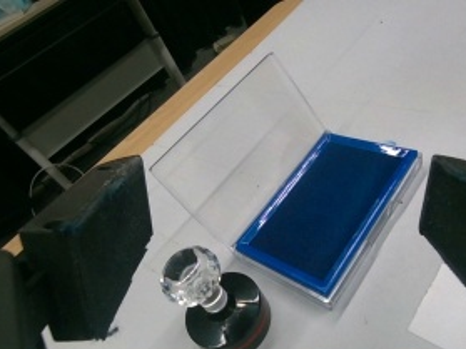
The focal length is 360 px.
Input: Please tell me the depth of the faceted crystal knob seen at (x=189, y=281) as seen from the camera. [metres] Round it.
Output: 0.19 m.
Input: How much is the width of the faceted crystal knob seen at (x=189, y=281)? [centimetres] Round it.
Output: 3 cm.
